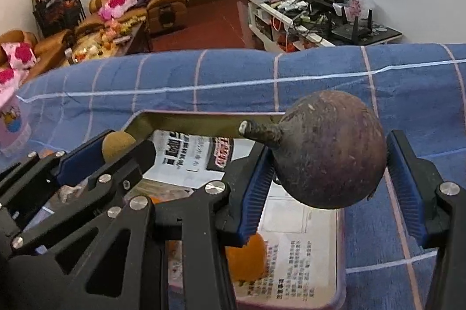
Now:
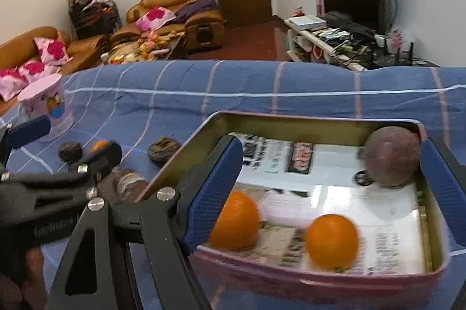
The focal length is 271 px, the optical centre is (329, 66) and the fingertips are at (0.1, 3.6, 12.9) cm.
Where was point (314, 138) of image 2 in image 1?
[233, 132]
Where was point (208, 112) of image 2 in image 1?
[136, 111]
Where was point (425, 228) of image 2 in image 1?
[341, 236]
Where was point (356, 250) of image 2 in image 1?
[265, 260]
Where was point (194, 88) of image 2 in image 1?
[125, 86]
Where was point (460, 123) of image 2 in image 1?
[392, 110]
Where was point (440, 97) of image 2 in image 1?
[369, 82]
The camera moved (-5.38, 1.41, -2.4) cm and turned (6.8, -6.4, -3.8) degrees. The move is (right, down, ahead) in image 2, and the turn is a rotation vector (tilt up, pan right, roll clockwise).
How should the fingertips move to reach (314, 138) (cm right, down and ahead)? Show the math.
Match in image 1: (233, 132)
Lens distortion: too large to triangulate
Depth ≈ 25.8 cm
Right of the camera ≈ -1.4 cm
Down from the camera ≈ 7.1 cm
From the fingertips = (right, down, depth) - fingertips = (-1.4, 7.1, 25.8) - (0.1, 3.6, 12.9) = (-1.5, 3.5, 12.9) cm
Would the fingertips close on that exact spot? no
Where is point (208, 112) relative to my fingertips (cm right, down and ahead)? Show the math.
Match in image 1: (136, 111)
Lens distortion: too large to triangulate
Depth ≈ 29.4 cm
Right of the camera ≈ -14.3 cm
Down from the camera ≈ 5.4 cm
From the fingertips = (right, down, depth) - fingertips = (-14.3, 5.4, 29.4) - (0.1, 3.6, 12.9) = (-14.4, 1.8, 16.5) cm
Would the fingertips close on that exact spot? no
